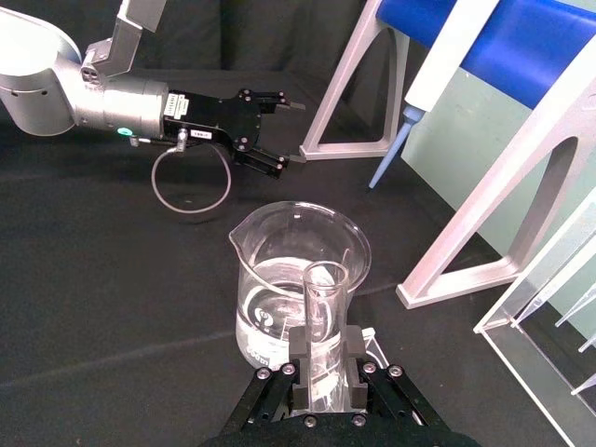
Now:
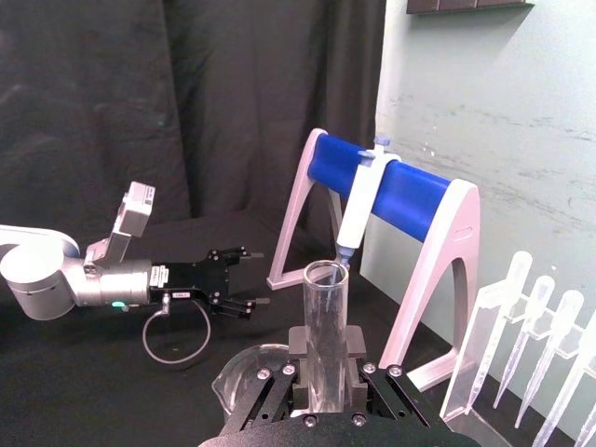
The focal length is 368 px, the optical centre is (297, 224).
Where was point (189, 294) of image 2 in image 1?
[211, 135]
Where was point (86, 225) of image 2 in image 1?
hidden
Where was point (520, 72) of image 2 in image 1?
out of view
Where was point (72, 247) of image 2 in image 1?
[71, 49]
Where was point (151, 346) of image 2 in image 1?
[161, 192]
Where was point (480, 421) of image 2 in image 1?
[524, 337]
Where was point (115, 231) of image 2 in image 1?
[120, 16]
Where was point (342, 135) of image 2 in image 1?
out of view
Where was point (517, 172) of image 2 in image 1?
out of view
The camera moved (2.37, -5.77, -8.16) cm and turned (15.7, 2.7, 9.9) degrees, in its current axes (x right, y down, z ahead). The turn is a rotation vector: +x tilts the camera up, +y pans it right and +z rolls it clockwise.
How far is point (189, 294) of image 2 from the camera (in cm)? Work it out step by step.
Match in image 1: (211, 135)
Lens distortion: small
With the camera's turn undone = (211, 135) rotated by (-15.7, -2.7, -9.9) degrees = (189, 254)
Shift in y = 254 − 294 = -40 px
Pixels from centre = 254 − 224 = 30 px
Depth = (focal length × move down − pixels from centre × move ahead) ÷ shift = (368 × (-5.77) − 30 × (-8.16)) ÷ (-40) = (-2123.36 − (-244.8)) ÷ (-40) = -1878.56 ÷ (-40) = 47.0 cm
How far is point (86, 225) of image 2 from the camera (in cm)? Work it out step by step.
Match in image 1: hidden, so can't triangulate
Depth ≈ 79.5 cm
